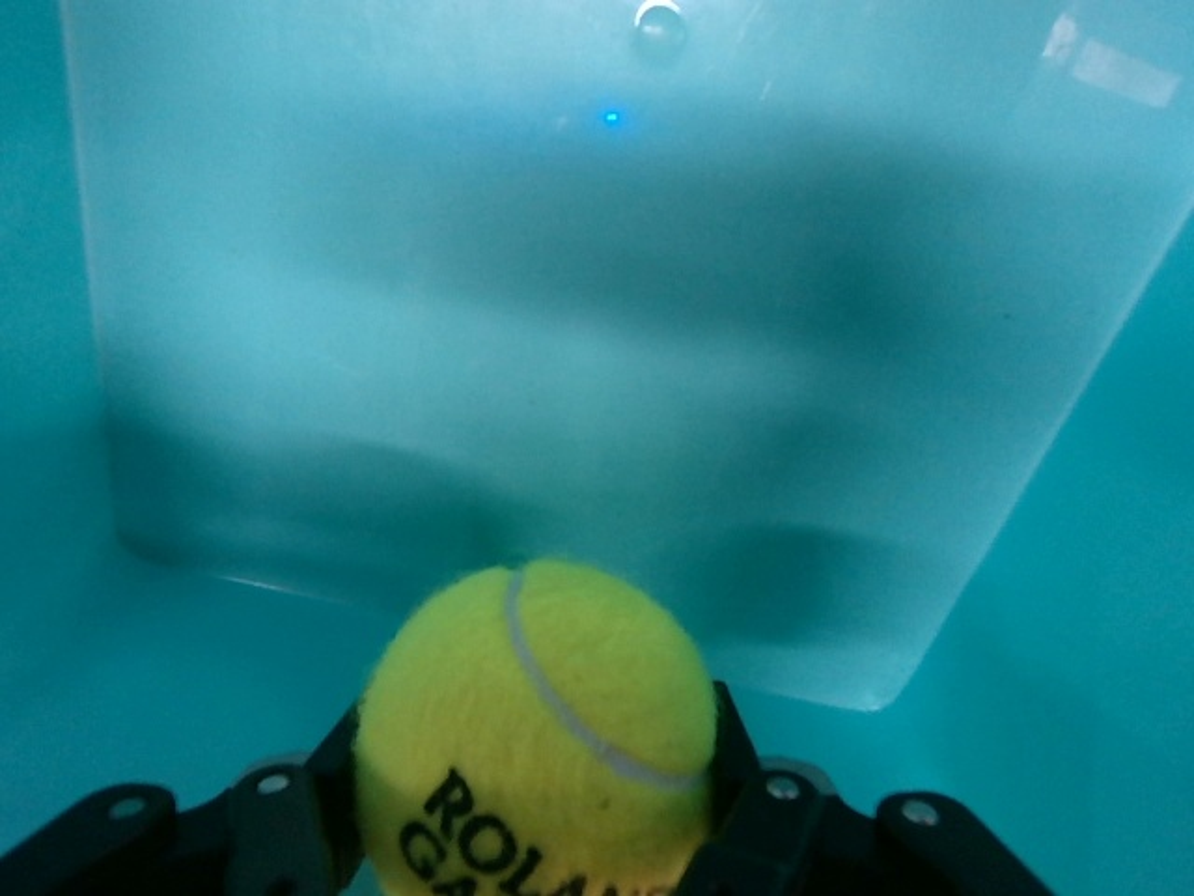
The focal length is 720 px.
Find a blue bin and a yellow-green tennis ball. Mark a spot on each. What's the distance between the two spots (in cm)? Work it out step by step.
Blue bin: pixel (230, 518), depth ≈ 18.9 cm
Yellow-green tennis ball: pixel (536, 736), depth ≈ 10.5 cm
Offset in the image plane ≈ 9.1 cm
Depth offset = 18.9 − 10.5 = 8.4 cm
Straight-line distance = √(offset in the image plane² + depth offset²) = √(9.1² + 8.4²) = 12.4 cm
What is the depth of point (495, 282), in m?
0.157
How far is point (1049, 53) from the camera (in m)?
0.133
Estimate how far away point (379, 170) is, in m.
0.147
